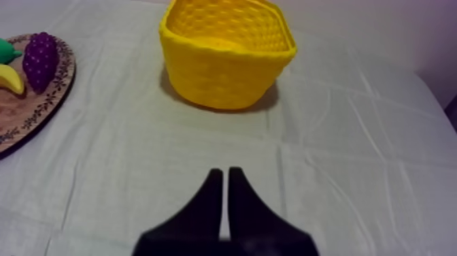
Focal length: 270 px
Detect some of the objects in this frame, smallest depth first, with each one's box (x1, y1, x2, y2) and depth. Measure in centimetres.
brown patterned plate: [0, 34, 75, 159], 27.1 cm
yellow basket: [159, 0, 297, 110], 28.4 cm
purple toy grapes: [22, 32, 58, 94], 29.7 cm

